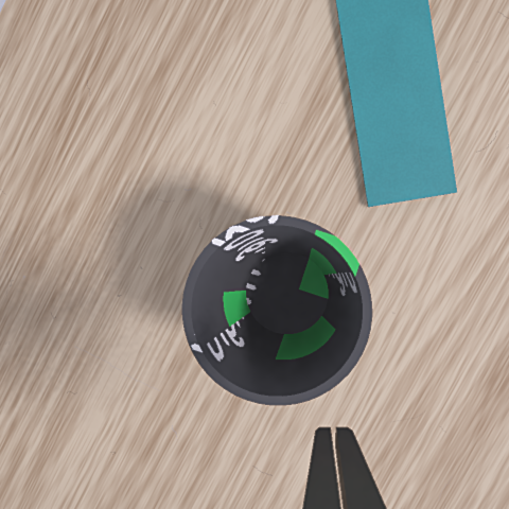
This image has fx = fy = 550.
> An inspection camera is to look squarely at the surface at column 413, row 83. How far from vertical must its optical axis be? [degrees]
0 deg
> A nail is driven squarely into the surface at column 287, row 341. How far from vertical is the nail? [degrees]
76 deg
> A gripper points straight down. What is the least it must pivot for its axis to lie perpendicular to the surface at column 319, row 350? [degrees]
78 deg
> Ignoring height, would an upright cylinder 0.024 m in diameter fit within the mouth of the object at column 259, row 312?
yes
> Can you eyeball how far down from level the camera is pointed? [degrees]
82 deg
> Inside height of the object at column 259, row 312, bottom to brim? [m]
0.038 m
